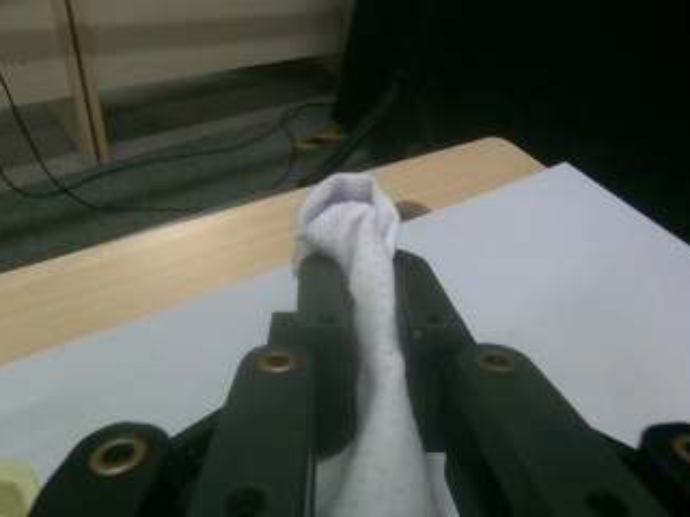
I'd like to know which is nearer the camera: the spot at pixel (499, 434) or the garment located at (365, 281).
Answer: I'd say the spot at pixel (499, 434).
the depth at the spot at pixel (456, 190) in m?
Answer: 0.557 metres, roughly.
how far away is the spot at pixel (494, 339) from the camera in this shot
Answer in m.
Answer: 0.382 metres from the camera.
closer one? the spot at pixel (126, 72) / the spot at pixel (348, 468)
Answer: That's the spot at pixel (348, 468).
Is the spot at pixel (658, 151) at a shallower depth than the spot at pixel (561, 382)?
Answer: No
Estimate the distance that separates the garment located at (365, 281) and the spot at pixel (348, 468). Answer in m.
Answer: About 0.039 metres apart.
